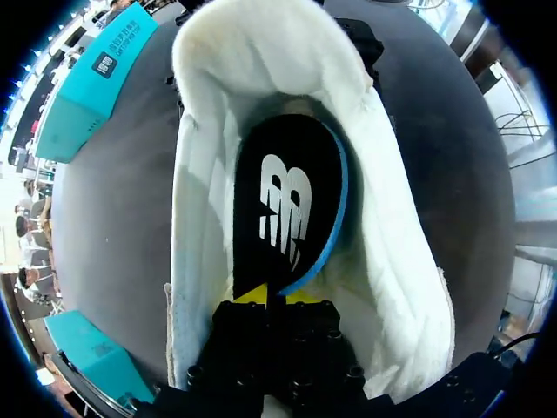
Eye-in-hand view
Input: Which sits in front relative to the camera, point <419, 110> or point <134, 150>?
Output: That's point <419, 110>.
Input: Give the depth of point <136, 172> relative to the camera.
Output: Somewhere near 16.7 cm.
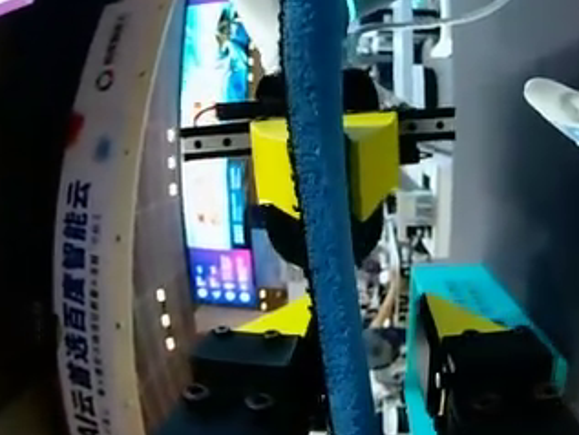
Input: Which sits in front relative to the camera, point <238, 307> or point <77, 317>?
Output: That's point <77, 317>.
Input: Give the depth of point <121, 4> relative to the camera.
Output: Somewhere near 536.2 cm.
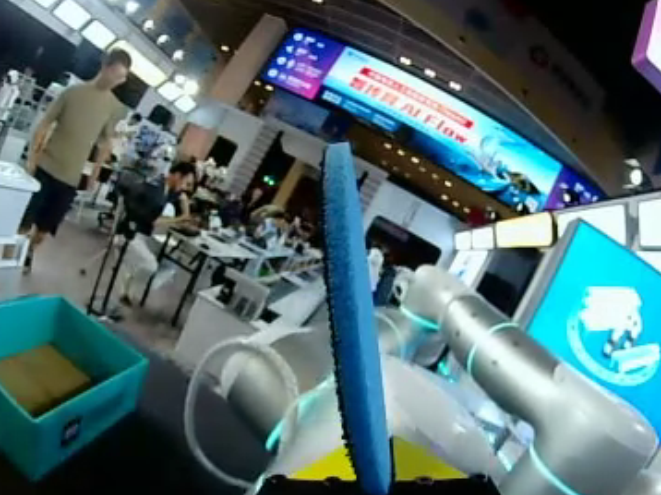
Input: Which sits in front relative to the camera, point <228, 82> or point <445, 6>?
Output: That's point <445, 6>.
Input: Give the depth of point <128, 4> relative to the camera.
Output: Somewhere near 530.9 cm.
